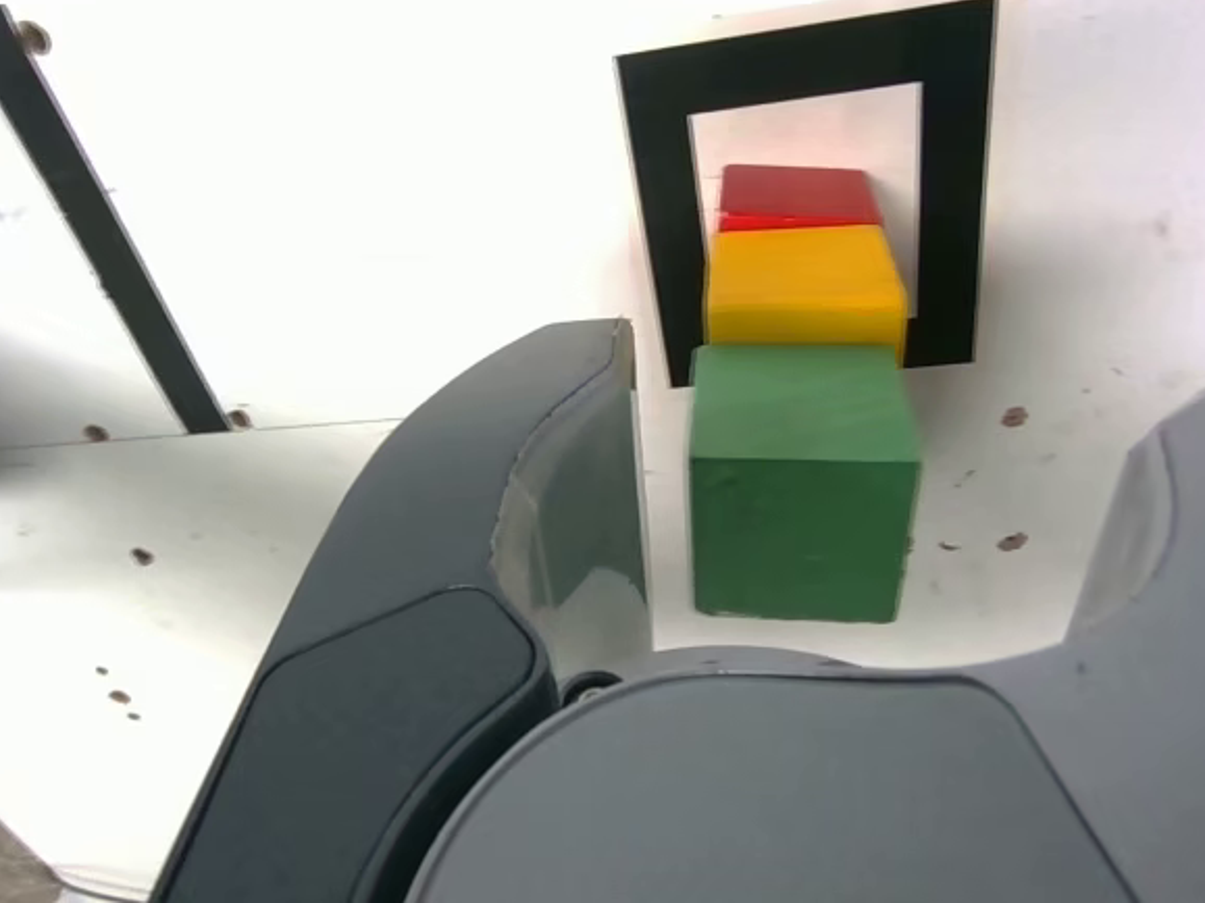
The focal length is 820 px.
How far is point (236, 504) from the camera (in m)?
0.331
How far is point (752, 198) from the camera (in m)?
0.210
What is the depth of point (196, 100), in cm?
24.0
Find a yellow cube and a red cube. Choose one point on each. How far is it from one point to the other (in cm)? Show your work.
Yellow cube: at (821, 284), depth: about 17.5 cm
Red cube: at (764, 196), depth: about 21.1 cm
Gap in the image plane: about 2.9 cm
Depth gap = 21.1 - 17.5 = 3.6 cm
Total distance = sqrt(gap in the image plane^2 + depth gap^2) = sqrt(2.9^2 + 3.6^2) = 4.6 cm
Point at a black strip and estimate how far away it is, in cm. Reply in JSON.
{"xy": [11, 75], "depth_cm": 24.2}
